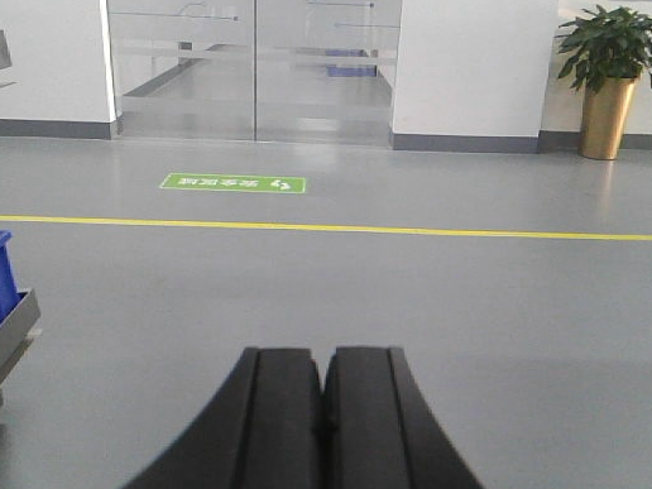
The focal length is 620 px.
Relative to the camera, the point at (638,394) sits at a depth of 168 cm.
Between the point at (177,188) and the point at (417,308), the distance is 151 cm.
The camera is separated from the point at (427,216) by 282 cm.
